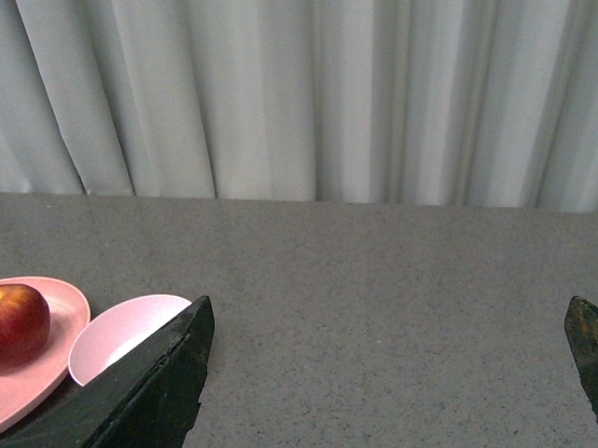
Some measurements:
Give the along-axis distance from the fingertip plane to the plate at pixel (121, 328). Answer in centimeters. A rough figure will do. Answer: Roughly 25 cm.
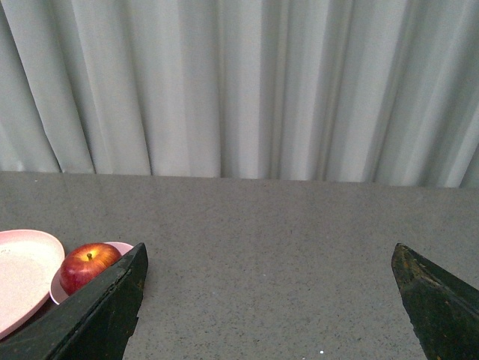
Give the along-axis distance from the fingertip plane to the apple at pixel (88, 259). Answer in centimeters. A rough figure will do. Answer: Roughly 21 cm.
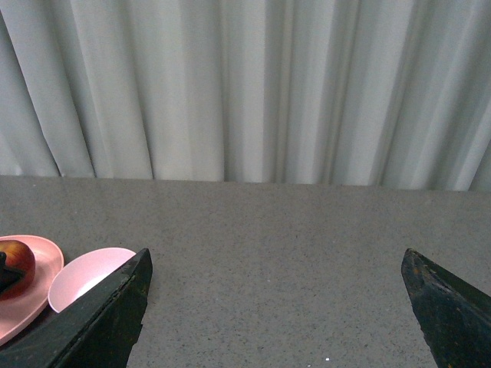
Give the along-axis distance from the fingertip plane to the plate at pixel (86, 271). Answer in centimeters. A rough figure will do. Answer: Roughly 25 cm.
